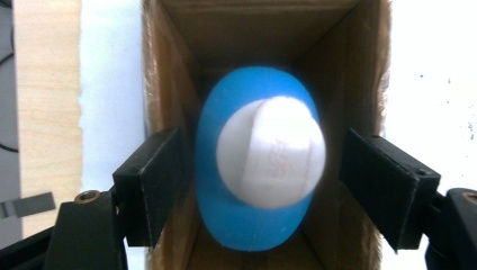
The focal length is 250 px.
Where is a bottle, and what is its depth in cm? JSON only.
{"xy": [248, 224], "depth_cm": 8.3}
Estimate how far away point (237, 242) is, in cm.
8.7
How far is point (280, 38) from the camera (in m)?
0.147
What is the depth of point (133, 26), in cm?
26.2
